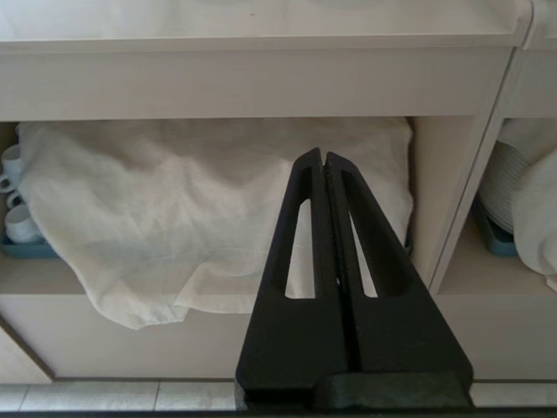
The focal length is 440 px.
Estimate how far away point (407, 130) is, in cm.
78.9
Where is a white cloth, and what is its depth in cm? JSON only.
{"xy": [152, 193], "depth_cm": 76.7}
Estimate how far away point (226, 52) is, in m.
0.466
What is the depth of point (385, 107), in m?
0.518
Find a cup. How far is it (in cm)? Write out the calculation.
Pixel: (20, 227)
Opposite edges: (11, 209), (28, 243)
Size in pixels = √((28 - 11)² + (243 - 209)²) = 38 px
Real size ≈ 7.3 cm
Distance = focal length × real size / size in pixels = 440 × 7.3 / 38 = 84.5 cm
